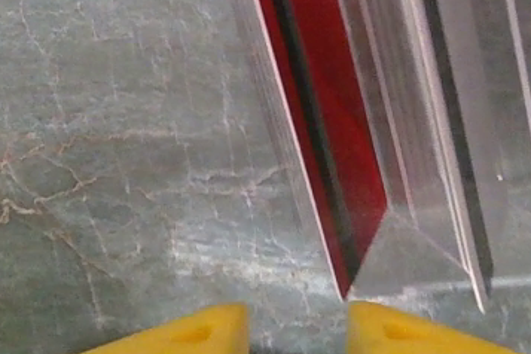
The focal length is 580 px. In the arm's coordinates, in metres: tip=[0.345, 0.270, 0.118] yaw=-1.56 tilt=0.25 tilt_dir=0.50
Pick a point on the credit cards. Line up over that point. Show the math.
Credit cards: pixel (326, 130)
Spot straight below the gripper: (319, 212)
Error right in the image ≈ 0.001 m
Error up in the image ≈ 0.016 m
Image right, in the arm's axes = (cos(yaw), sin(yaw)) = (cos(-1.56), sin(-1.56)) = (0.011, -1.000)
Image up, in the arm's axes = (-sin(yaw), cos(yaw)) = (1.000, 0.011)
Move = error right × image right + error up × image up = 0.001 × (0.011, -1.000) + 0.016 × (1.000, 0.011) = (0.016, -0.001) m
New position = tip + move = (0.345, 0.270) + (0.016, -0.001) = (0.361, 0.269) m
Length of the move = √(0.016² + (-0.001)²) = 0.016 m
Lined up before moving (within 0.02 m)? 0.016 < 0.02, so yes
